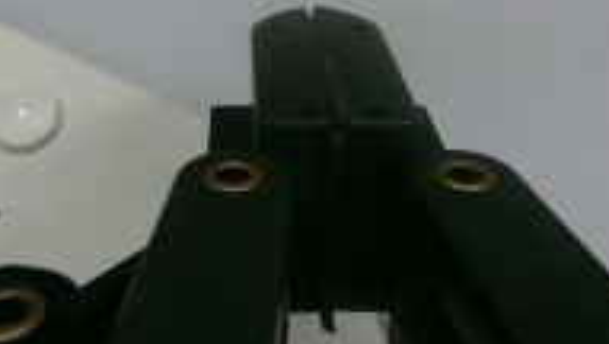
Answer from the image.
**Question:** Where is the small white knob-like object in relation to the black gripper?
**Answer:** It is to the left of the gripper.

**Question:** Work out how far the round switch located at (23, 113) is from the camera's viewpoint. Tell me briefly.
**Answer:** I'd estimate 13.3 centimetres.

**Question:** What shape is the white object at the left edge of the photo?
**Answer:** Round

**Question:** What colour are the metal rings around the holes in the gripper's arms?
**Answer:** Gold or brass

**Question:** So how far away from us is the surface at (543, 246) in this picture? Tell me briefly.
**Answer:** 6.7 centimetres or so.

